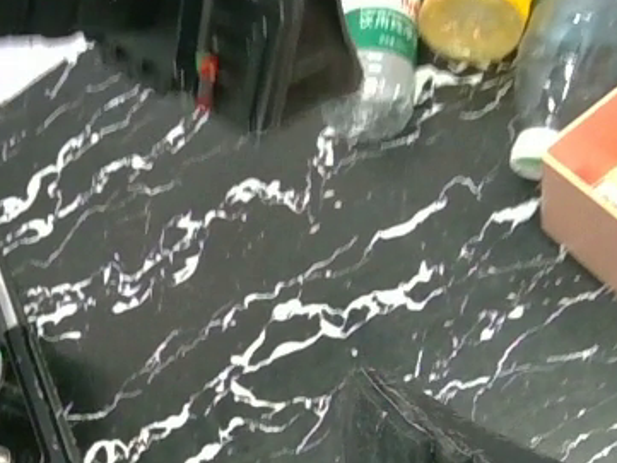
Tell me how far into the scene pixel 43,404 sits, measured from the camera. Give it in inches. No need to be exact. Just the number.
21
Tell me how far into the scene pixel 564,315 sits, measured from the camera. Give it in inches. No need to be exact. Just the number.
19
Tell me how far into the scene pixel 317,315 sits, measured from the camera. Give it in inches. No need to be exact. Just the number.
20
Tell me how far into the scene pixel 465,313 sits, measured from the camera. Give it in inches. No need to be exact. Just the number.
19
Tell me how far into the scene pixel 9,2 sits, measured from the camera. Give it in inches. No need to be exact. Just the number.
9
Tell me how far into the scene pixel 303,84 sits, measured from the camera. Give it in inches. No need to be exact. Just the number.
12
